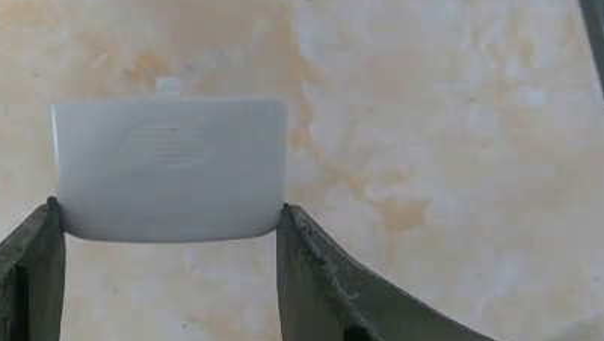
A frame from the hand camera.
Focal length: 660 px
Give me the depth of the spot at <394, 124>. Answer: 25.3cm or so.
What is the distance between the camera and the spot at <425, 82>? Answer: Depth: 25.2cm.
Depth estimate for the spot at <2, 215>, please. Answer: Somewhere near 22.1cm.
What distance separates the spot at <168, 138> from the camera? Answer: 13.2cm.
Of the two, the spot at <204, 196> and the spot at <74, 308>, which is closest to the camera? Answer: It looks like the spot at <204, 196> is nearer.
